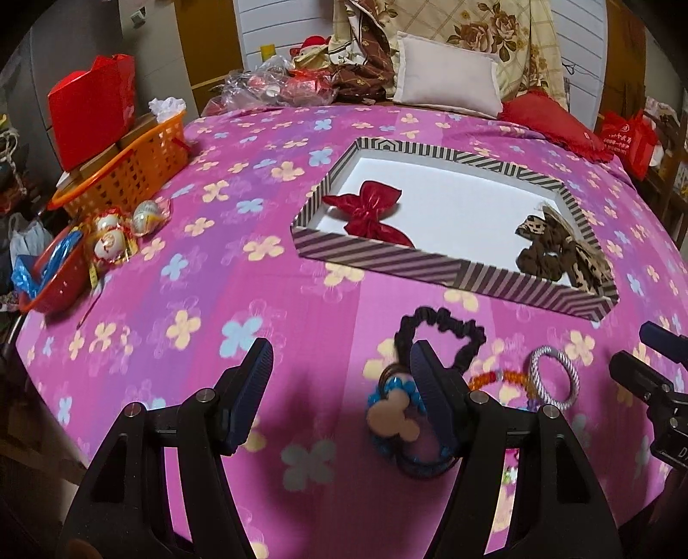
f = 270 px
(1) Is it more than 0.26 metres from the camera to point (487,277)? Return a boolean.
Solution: False
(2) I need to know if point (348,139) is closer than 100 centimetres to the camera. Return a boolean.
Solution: True
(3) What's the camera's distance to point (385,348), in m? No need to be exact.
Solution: 0.19 metres.
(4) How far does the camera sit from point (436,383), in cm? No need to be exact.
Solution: 8 centimetres.
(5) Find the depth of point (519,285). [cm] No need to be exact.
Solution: 18 centimetres.
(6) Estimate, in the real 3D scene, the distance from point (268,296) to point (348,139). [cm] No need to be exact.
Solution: 36 centimetres.
